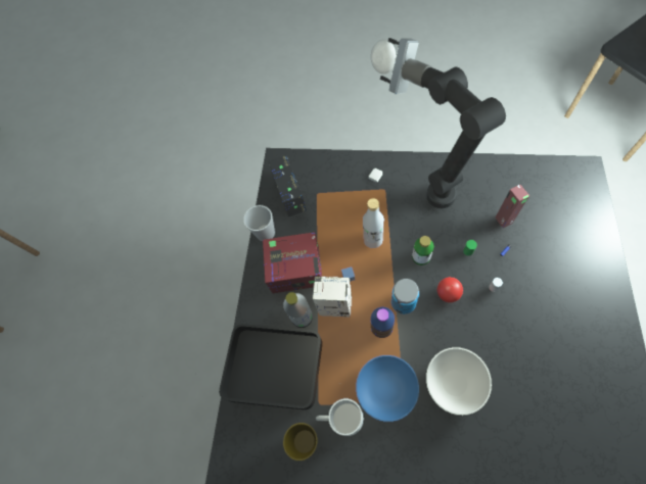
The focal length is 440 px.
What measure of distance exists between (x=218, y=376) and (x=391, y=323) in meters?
1.051

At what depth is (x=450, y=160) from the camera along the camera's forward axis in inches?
46.27

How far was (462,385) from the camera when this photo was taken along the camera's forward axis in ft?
3.812

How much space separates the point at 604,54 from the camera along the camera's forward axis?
1.894 m

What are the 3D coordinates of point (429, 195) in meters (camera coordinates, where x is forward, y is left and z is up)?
(1.380, -0.344, 0.150)

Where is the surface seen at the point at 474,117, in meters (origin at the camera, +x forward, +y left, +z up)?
(0.951, -0.341, 0.279)

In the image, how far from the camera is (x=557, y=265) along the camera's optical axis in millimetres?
1273

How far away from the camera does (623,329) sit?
1177 millimetres

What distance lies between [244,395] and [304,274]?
364 mm

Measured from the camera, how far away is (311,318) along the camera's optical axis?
1.264 m

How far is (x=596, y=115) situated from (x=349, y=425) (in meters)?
2.174

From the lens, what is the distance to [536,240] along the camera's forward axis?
1314 millimetres

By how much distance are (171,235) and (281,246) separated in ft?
3.759

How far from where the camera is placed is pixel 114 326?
206.7cm

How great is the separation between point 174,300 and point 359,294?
1.124 m

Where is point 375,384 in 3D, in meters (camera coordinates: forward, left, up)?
(1.187, -0.144, -0.387)

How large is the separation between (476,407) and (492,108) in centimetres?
73.6

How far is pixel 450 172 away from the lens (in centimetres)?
121.5
